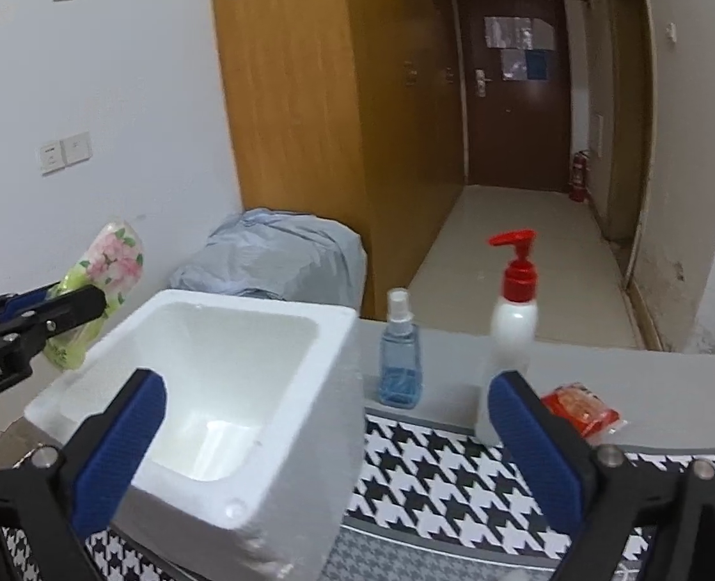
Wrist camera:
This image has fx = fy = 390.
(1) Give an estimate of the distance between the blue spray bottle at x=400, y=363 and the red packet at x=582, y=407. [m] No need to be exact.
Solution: 0.2 m.
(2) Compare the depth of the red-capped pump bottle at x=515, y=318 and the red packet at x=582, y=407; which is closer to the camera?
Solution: The red-capped pump bottle.
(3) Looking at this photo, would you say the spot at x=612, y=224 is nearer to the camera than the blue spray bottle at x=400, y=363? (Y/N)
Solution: N.
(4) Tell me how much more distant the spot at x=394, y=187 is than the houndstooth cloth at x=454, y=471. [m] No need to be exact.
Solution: 1.4 m.
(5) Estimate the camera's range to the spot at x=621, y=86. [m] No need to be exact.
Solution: 1.8 m.
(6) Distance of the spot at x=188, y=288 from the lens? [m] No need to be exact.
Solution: 1.3 m.
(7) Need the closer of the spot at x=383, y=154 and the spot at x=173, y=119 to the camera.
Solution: The spot at x=173, y=119.
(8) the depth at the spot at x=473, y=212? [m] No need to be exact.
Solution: 3.0 m.
